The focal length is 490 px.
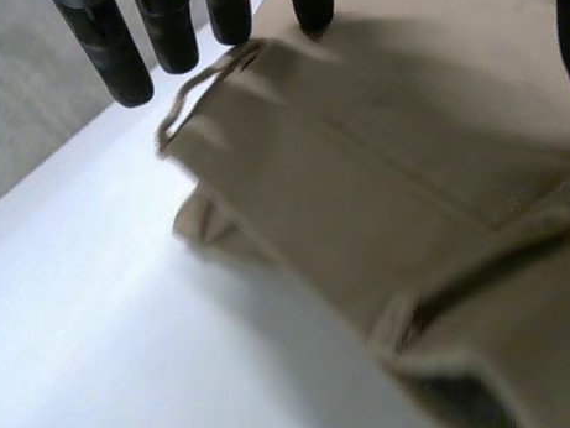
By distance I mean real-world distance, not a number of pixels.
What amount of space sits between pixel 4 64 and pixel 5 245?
0.804 feet

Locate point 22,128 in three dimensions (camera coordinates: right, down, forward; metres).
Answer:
(-0.288, -0.095, 0.558)

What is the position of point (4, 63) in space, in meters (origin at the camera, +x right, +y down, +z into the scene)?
(-0.297, -0.160, 0.537)

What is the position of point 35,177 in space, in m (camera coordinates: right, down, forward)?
(-0.262, -0.039, 0.532)

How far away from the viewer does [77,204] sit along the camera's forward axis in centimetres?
37.1

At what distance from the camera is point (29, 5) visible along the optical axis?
0.54 metres

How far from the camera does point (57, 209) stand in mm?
391

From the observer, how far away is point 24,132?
1.836 feet

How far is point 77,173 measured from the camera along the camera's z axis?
1.432 ft

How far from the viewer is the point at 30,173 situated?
22.38 inches

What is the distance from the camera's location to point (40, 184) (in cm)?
48.9

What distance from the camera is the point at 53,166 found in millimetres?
521

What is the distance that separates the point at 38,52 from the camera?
0.55 metres
